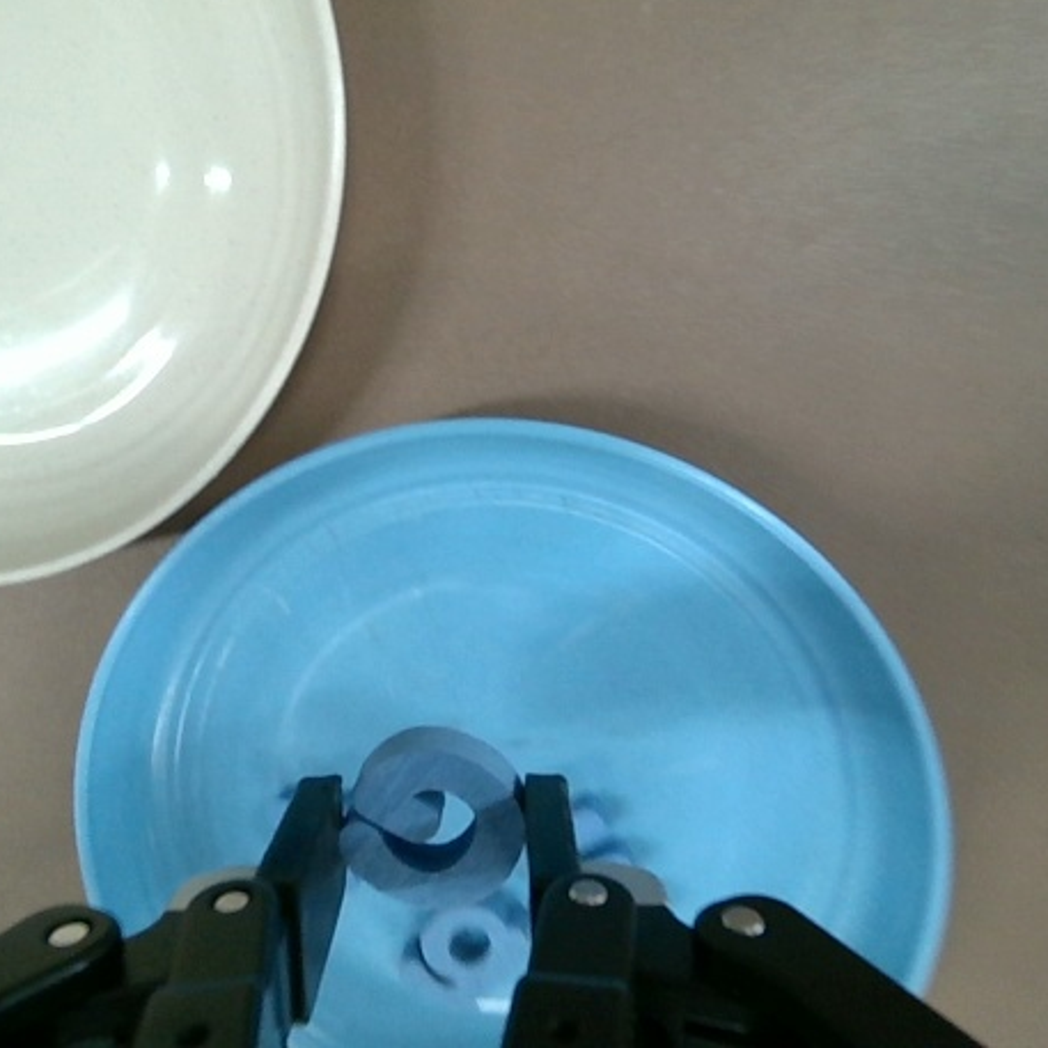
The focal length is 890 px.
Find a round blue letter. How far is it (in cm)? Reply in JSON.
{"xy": [432, 815], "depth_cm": 15.1}
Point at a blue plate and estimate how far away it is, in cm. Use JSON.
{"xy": [714, 638], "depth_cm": 20.9}
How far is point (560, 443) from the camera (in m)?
0.184
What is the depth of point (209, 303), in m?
0.208
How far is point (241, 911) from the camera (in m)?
0.113
